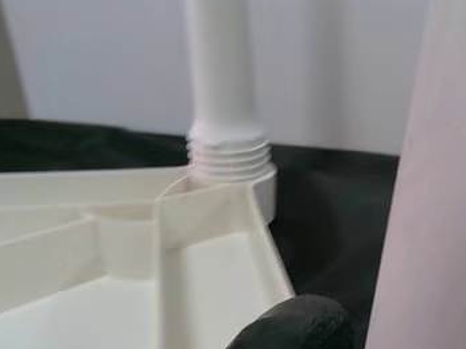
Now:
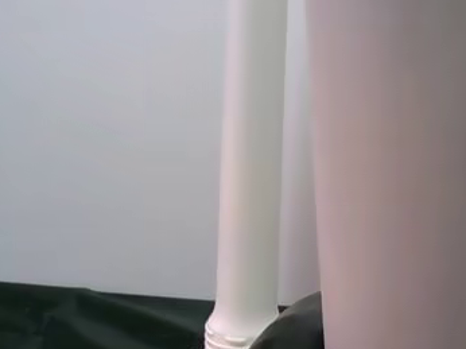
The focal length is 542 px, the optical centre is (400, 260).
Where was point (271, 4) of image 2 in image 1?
out of view
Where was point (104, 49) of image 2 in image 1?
out of view
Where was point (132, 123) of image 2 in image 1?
out of view
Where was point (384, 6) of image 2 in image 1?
out of view
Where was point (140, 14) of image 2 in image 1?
out of view
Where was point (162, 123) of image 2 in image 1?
out of view
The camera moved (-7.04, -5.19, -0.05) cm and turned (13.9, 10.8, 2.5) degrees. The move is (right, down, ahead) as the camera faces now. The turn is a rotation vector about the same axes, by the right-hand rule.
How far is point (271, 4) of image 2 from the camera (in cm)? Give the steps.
Same point in image 1: out of view, so can't triangulate
Depth: about 27.7 cm
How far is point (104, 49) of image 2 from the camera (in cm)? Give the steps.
Same point in image 1: out of view, so can't triangulate
Depth: about 45.5 cm
